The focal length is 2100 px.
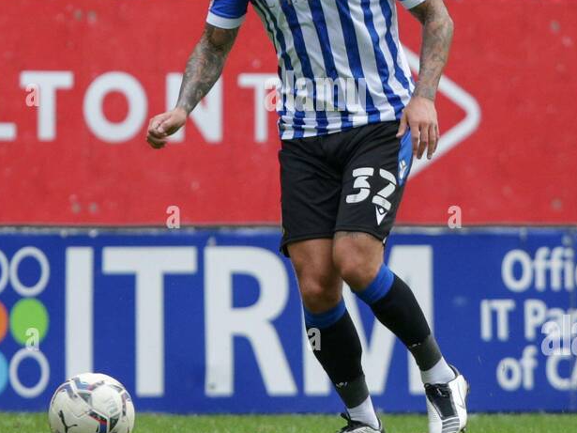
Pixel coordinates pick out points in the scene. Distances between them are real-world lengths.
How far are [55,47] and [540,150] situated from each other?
2.45 m

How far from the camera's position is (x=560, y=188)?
10439 millimetres

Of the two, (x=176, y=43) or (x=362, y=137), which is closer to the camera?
(x=362, y=137)

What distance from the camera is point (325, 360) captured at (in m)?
7.86

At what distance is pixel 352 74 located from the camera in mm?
7628

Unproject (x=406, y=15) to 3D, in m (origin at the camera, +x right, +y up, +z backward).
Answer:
(0.59, 1.00, -10.39)

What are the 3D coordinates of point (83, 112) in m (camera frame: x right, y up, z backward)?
(-0.99, 0.51, -10.17)

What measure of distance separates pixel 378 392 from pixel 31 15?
2470 mm

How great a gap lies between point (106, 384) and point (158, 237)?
224 centimetres

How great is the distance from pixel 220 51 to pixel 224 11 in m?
0.17

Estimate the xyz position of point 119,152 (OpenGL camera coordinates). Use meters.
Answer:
(-0.82, 0.31, -10.20)

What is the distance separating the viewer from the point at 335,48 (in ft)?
25.0

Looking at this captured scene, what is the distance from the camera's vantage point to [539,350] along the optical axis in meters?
10.1

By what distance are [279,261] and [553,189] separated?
1.46 meters

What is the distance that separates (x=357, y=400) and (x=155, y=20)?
2976mm

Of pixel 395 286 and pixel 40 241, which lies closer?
pixel 395 286

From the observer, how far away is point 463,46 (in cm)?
1033

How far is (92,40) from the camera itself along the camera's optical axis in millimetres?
10161

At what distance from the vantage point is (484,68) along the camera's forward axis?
10367 millimetres

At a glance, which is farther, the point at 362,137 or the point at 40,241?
the point at 40,241

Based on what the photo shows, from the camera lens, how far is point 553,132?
10406mm
